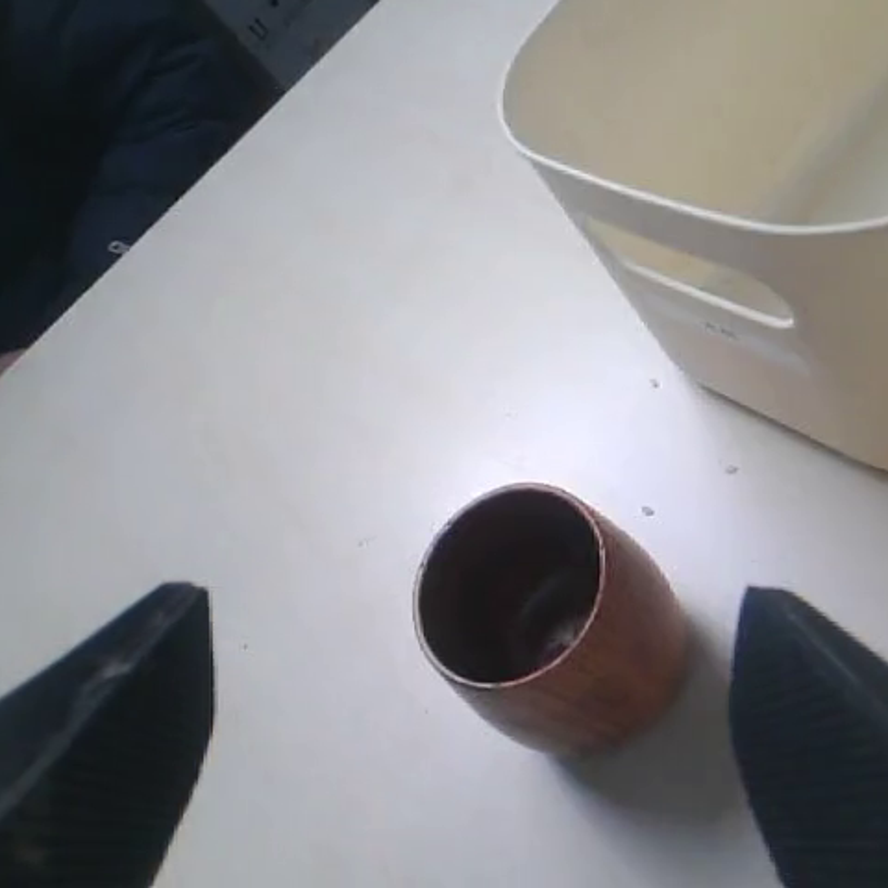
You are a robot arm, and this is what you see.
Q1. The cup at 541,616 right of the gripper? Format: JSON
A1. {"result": true}

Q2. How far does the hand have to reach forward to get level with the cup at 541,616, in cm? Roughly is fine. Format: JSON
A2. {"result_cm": 18}

